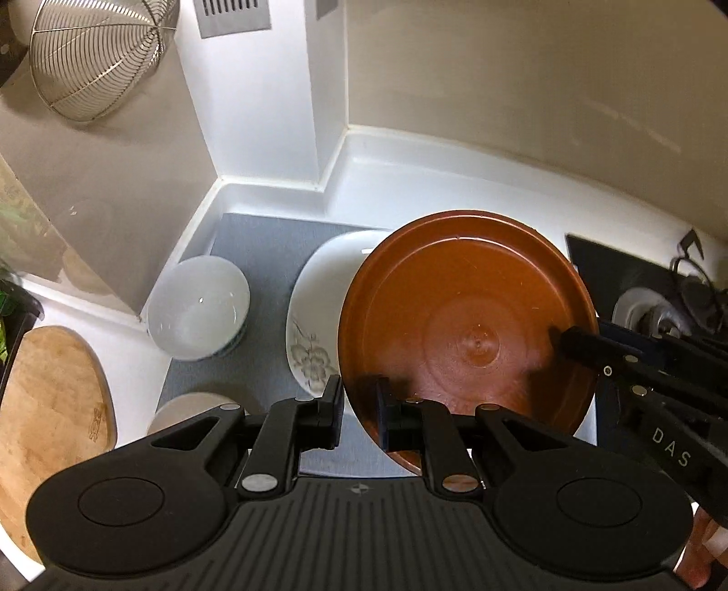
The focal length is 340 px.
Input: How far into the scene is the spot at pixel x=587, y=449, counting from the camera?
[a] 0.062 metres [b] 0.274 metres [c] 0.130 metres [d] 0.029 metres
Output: a
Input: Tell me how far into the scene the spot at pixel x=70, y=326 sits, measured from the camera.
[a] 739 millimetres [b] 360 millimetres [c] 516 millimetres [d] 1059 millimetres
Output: b
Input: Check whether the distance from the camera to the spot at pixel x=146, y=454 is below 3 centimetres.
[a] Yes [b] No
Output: b
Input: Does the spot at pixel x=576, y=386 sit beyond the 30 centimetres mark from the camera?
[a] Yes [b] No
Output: b
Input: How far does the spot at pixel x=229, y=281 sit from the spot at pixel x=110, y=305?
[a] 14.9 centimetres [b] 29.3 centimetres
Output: a
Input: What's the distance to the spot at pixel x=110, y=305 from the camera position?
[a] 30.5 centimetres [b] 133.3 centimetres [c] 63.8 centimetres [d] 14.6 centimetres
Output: a
